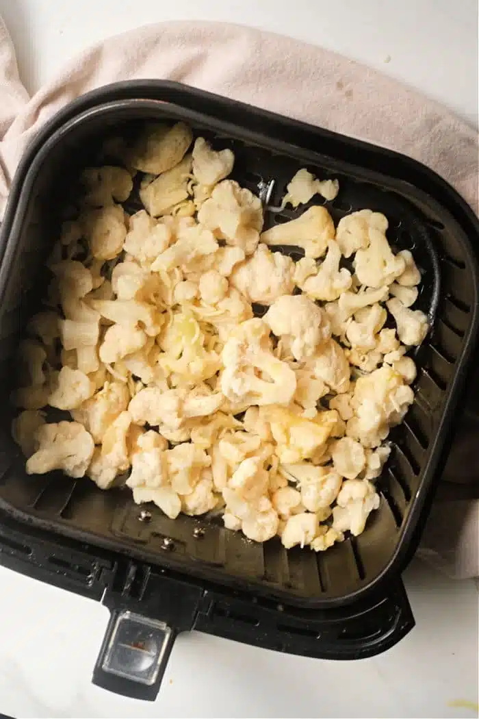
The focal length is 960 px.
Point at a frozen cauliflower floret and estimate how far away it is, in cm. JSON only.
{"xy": [252, 363], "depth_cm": 51.1}
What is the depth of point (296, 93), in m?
0.497
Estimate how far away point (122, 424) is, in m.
0.515
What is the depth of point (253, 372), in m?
0.513
